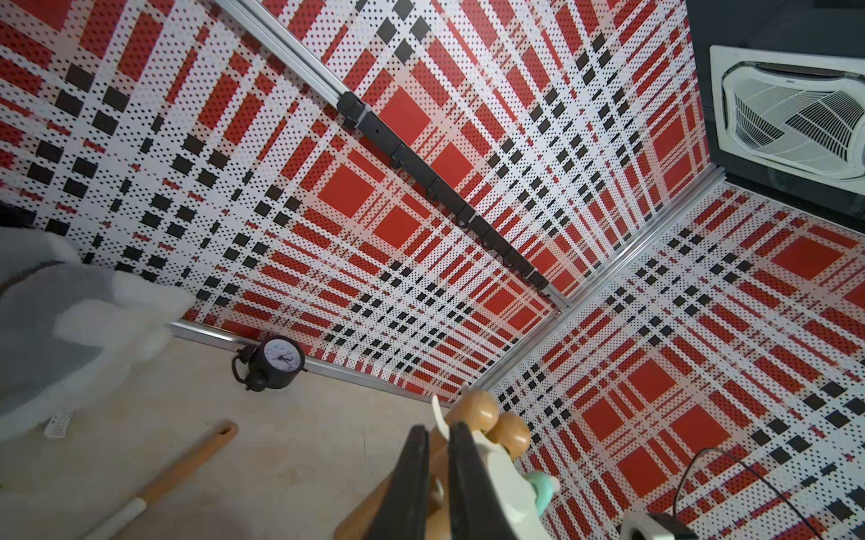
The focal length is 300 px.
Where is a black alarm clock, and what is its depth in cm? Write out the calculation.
Pixel: (275, 361)
Endpoints: (260, 343), (278, 388)
Size in pixels = sqrt((278 - 260)**2 + (388 - 343)**2) = 48 px
True size ~ 8.4 cm
Depth = focal length * true size / size in pixels = 300 * 8.4 / 48 = 52.5 cm
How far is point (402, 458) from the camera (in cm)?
7.7
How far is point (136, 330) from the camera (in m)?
0.352
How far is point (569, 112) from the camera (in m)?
0.555
